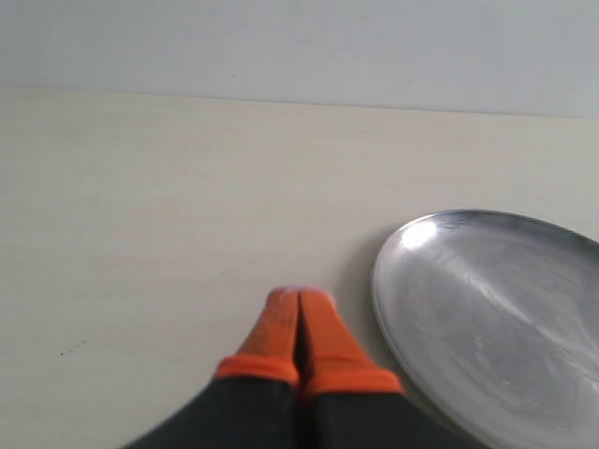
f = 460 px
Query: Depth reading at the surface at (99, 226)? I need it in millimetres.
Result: 406 millimetres
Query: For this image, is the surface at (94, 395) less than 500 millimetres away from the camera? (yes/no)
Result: yes
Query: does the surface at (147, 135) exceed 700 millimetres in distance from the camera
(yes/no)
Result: no
